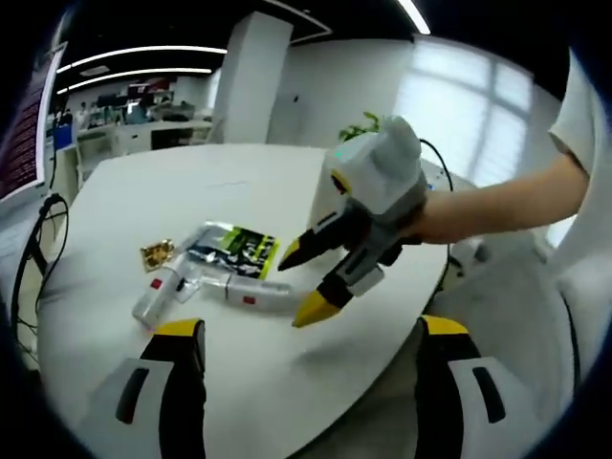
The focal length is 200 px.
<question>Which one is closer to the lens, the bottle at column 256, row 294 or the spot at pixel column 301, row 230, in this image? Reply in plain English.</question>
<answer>Of the two, the bottle at column 256, row 294 and the spot at pixel column 301, row 230, the one nearest the camera is the bottle at column 256, row 294.</answer>
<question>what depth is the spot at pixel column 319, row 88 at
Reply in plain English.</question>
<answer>Measured from the camera, the spot at pixel column 319, row 88 is 9.0 feet away.</answer>
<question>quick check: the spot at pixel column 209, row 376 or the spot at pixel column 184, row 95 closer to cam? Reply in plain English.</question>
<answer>Of the spot at pixel column 184, row 95 and the spot at pixel column 209, row 376, the one nearer the lens is the spot at pixel column 209, row 376.</answer>
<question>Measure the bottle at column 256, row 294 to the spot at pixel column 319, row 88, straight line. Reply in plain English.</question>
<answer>Measured point to point, the bottle at column 256, row 294 and the spot at pixel column 319, row 88 are 11.4 feet apart.</answer>
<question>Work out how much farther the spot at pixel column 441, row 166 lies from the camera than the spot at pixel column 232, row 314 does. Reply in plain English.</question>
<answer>Depth-wise, the spot at pixel column 441, row 166 exceeds the spot at pixel column 232, row 314 by 5.7 feet.</answer>
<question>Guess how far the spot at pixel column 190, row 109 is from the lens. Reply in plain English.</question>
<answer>The estimated depth of the spot at pixel column 190, row 109 from the camera is 8.8 feet.</answer>
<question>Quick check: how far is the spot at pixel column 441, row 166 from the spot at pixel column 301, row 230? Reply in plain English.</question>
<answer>The Euclidean distance from the spot at pixel column 441, row 166 to the spot at pixel column 301, row 230 measures 7.6 feet.</answer>
